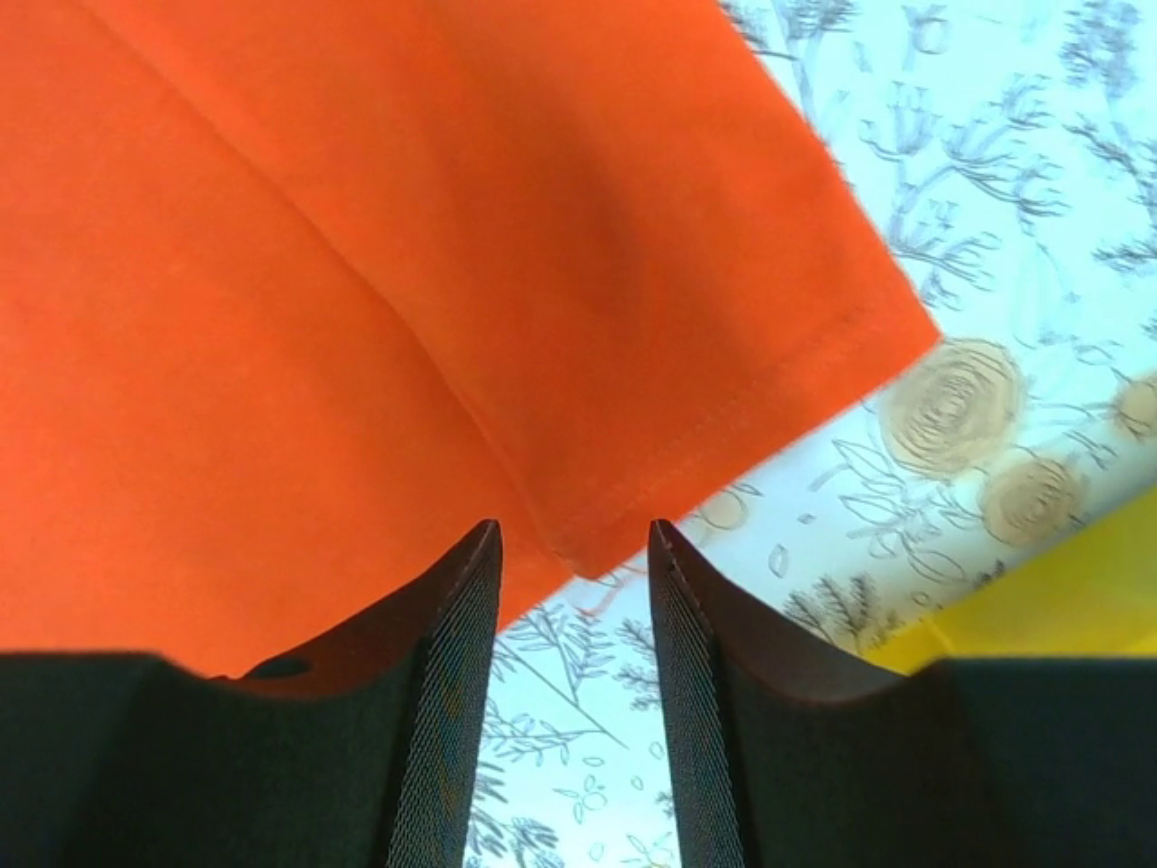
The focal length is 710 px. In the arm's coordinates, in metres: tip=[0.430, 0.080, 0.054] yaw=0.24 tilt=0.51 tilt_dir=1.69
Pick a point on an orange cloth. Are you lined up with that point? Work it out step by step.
Orange cloth: at (371, 275)
Where the gripper would land: (565, 471)
Error right in the image: about -0.045 m
Error up in the image: about 0.049 m
Image right, in the arm's axes = (cos(yaw), sin(yaw)) = (cos(0.24), sin(0.24)) = (0.971, 0.238)
Image up, in the arm's axes = (-sin(yaw), cos(yaw)) = (-0.238, 0.971)
Move = error right * image right + error up * image up = -0.045 * (0.971, 0.238) + 0.049 * (-0.238, 0.971) = (-0.055, 0.037) m
Target = tip + move = (0.430, 0.080) + (-0.055, 0.037) = (0.375, 0.117) m
Distance to move = sqrt((-0.055)^2 + 0.037^2) = 0.066 m
Lined up (within 0.02 m)? 0.066 >= 0.02, so no
